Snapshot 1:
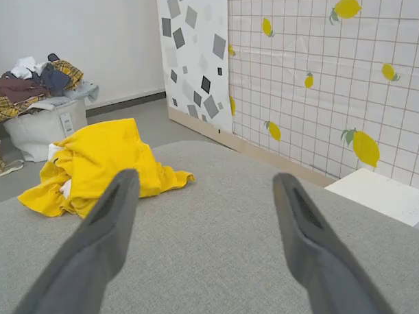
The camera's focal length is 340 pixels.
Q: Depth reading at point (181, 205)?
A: About 45.3 cm.
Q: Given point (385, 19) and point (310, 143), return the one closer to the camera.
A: Point (385, 19).
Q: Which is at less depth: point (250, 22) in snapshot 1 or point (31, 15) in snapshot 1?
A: Point (250, 22) in snapshot 1.
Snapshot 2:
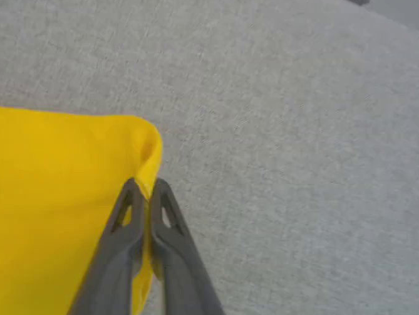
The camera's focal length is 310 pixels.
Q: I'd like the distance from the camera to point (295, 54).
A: About 20.1 cm.
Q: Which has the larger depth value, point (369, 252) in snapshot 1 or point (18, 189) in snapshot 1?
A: Point (18, 189) in snapshot 1.
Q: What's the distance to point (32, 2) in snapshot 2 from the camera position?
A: About 15.5 cm.
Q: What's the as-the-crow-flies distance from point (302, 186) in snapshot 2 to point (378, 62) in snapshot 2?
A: About 9.9 cm.
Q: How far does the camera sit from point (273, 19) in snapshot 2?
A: About 20.3 cm.
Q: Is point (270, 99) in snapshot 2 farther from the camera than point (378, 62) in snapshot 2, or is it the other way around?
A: Point (378, 62) in snapshot 2.
